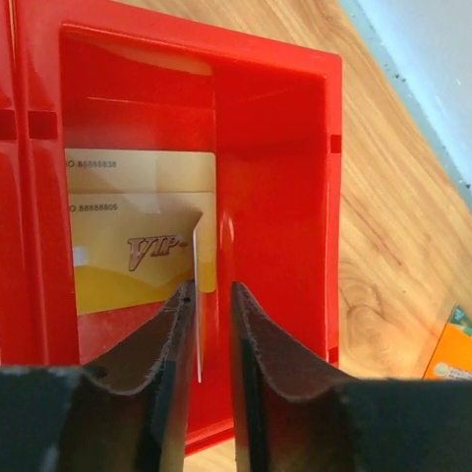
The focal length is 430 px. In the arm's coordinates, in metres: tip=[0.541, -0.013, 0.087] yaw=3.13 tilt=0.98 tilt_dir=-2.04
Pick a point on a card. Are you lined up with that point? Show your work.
Card: pixel (107, 171)
Going straight down, the gripper lands at: (134, 270)
Error right in the image ≈ -0.015 m
Error up in the image ≈ 0.046 m
Image right, in the arm's axes = (cos(yaw), sin(yaw)) = (cos(3.13), sin(3.13)) = (-1.000, 0.012)
Image up, in the arm's axes = (-sin(yaw), cos(yaw)) = (-0.012, -1.000)
Move = error right × image right + error up × image up = -0.015 × (-1.000, 0.012) + 0.046 × (-0.012, -1.000) = (0.014, -0.046) m
New position = tip + move = (0.541, -0.013) + (0.014, -0.046) = (0.555, -0.059) m
Length of the move = √(0.014² + (-0.046)²) = 0.048 m
Lined up (within 0.02 m)? 0.048 ≥ 0.02, so no
